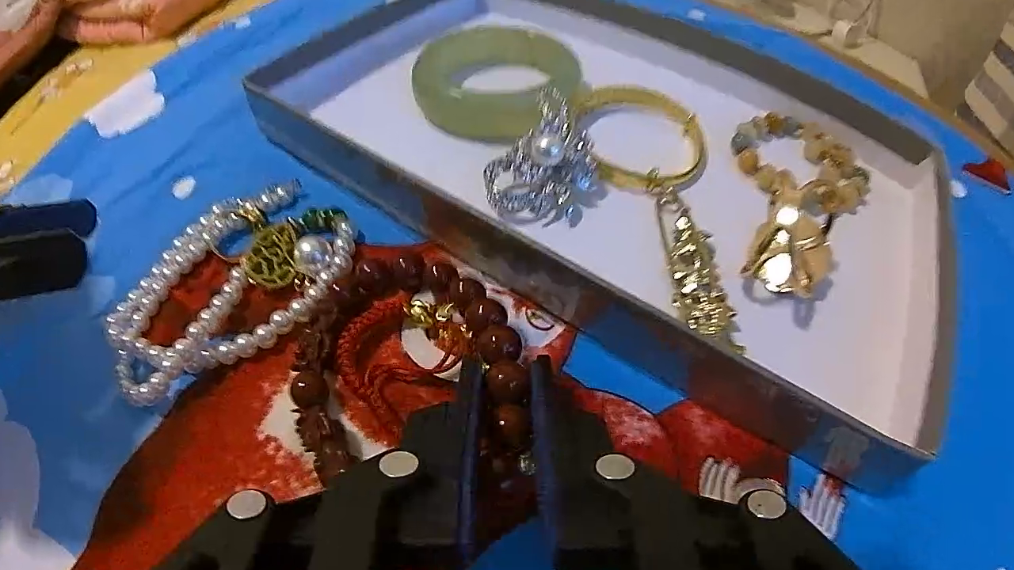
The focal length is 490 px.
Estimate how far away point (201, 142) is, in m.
0.214
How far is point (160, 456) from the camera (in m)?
0.116
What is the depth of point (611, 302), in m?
0.123
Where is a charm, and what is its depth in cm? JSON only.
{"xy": [788, 256], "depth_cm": 14.8}
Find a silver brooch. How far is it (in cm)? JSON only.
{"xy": [550, 166], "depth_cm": 16.8}
